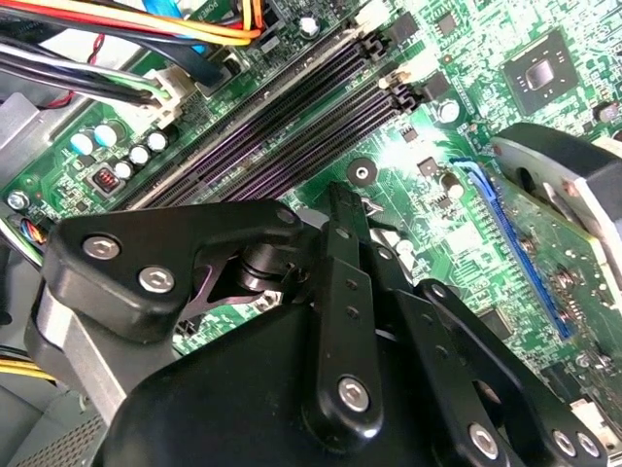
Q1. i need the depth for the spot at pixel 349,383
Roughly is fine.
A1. Maybe 0.07 m.

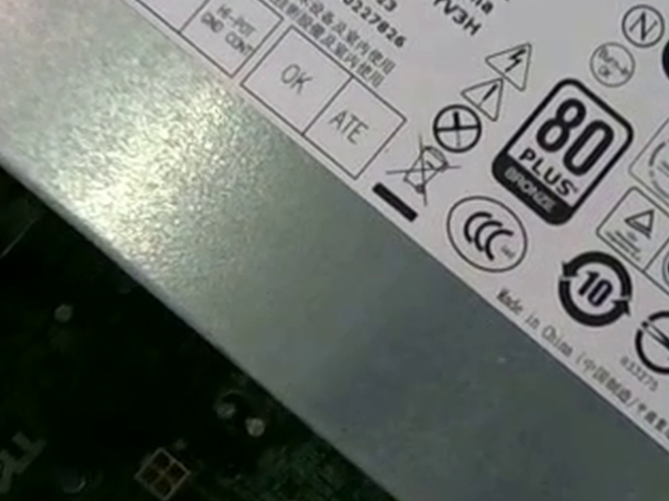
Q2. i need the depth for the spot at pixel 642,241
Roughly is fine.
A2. Maybe 0.08 m.

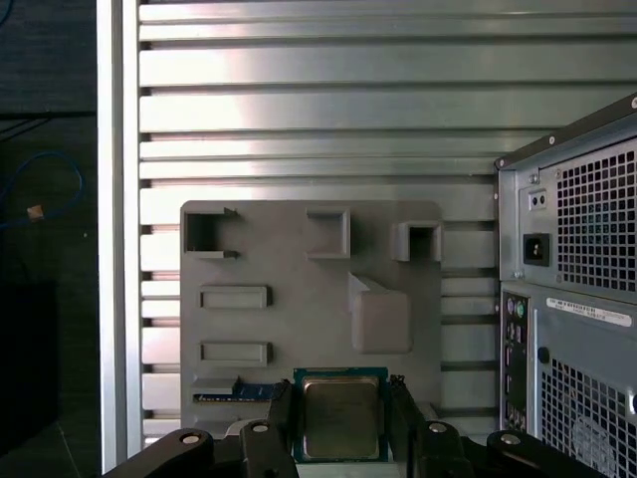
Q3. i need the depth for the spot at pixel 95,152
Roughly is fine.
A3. Maybe 1.20 m.

